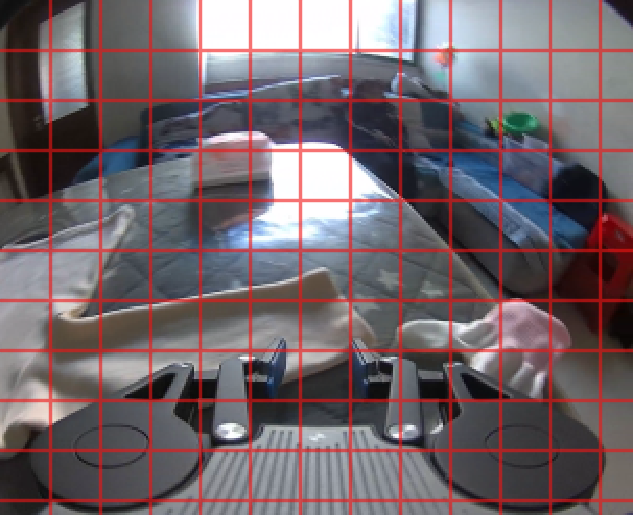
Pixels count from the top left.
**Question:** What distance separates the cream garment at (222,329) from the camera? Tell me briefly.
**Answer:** Looks like 19.9cm.

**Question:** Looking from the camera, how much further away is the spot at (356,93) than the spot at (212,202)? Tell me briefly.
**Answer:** 123.1cm behind.

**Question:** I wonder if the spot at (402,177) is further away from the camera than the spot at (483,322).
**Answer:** Yes

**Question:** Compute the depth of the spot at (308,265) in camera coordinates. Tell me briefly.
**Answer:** Around 25.8cm.

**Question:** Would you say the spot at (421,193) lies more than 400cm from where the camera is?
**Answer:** No

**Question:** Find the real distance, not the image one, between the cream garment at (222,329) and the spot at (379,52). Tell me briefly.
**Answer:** roughly 307.5cm

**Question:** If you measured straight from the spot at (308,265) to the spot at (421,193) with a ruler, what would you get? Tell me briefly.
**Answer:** Approximately 145.6cm.

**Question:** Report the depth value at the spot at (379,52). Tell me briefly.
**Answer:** The camera is 223.0cm from the spot at (379,52).

